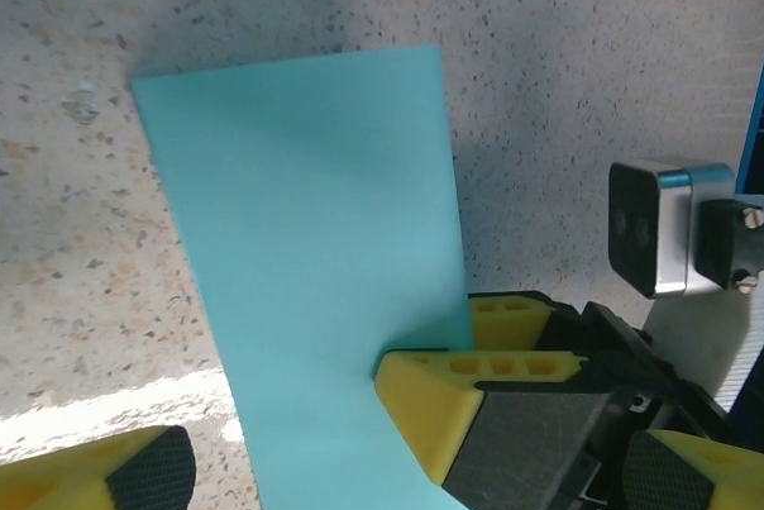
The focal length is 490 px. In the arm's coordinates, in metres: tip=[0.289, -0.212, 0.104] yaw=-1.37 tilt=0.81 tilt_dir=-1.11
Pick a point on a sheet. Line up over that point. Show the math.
Sheet: at (306, 260)
Spot straight below the gripper: (207, 326)
Gap right in the picture ≈ 0.024 m
Gap up in the picture ≈ 0.021 m
Picture right, in the arm's axes = (cos(yaw), sin(yaw)) = (cos(-1.37), sin(-1.37)) = (0.199, -0.980)
Picture up, in the arm's axes = (-sin(yaw), cos(yaw)) = (0.980, 0.199)
Move = gap right × picture right + gap up × picture up = 0.024 × (0.199, -0.980) + 0.021 × (0.980, 0.199) = (0.025, -0.019) m
Goal = tip + move = (0.289, -0.212) + (0.025, -0.019) = (0.314, -0.231) m
Length of the move = √(0.025² + (-0.019)²) = 0.031 m
Lined up before the move (within 0.02 m)? 0.031 ≥ 0.02, so no
